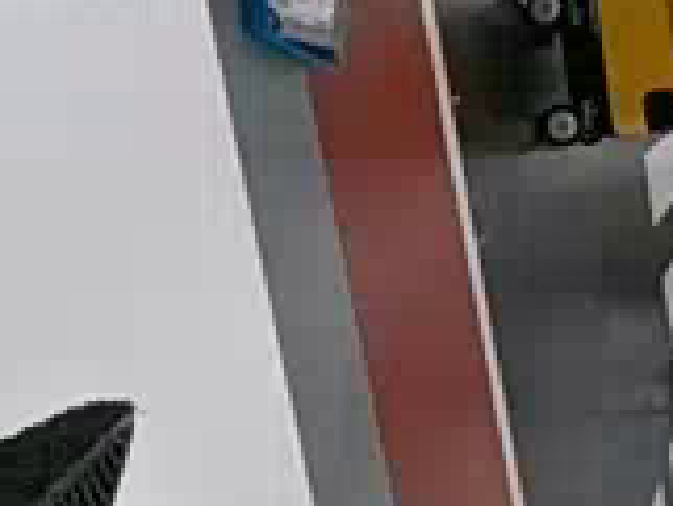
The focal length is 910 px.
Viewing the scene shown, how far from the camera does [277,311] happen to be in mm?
2100

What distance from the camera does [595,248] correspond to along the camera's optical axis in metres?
4.804

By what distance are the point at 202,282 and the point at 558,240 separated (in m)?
3.764

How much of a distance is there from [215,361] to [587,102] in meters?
3.717

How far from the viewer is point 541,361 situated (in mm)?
3743

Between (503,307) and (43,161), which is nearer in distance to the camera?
(43,161)

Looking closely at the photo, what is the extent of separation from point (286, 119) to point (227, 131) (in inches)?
63.71

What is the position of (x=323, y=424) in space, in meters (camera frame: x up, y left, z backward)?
(-0.404, 0.020, -2.220)

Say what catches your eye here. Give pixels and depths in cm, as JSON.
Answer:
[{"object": "yellow vehicle", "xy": [645, 52], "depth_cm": 376.2}]

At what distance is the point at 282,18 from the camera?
2.065 meters

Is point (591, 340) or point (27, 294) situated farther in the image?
point (591, 340)

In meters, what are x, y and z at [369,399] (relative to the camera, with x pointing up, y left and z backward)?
(-0.380, -0.096, -2.421)

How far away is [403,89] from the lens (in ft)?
9.246

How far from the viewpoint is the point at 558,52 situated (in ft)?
14.904

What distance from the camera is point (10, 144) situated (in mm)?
458

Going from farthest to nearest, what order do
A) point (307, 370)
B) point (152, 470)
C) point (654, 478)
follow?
point (654, 478) → point (307, 370) → point (152, 470)

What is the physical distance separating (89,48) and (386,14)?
237.2 centimetres

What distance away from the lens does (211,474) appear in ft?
1.844
